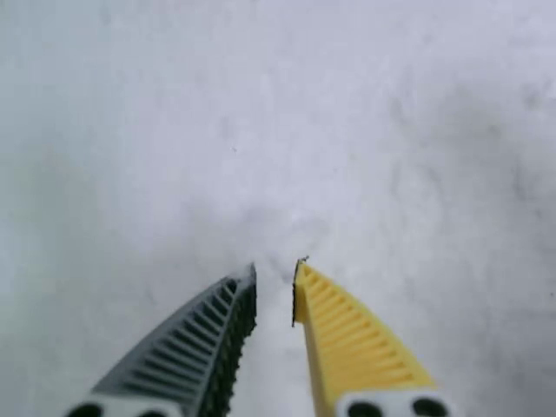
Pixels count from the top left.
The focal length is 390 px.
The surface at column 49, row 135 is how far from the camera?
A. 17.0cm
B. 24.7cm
A
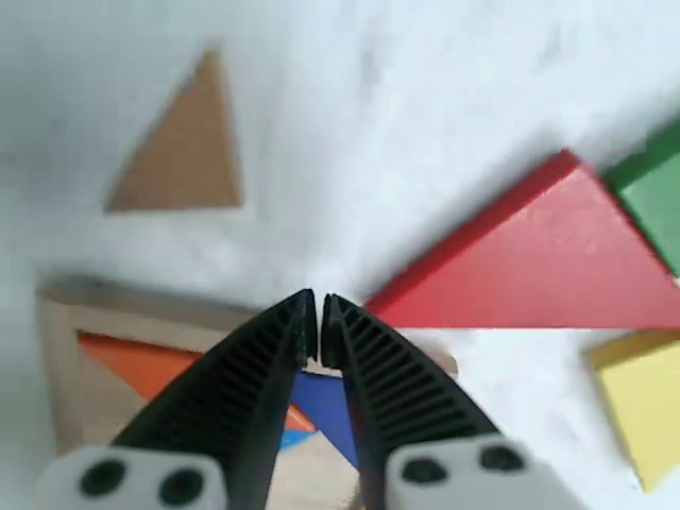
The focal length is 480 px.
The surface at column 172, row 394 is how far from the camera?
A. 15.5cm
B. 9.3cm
B
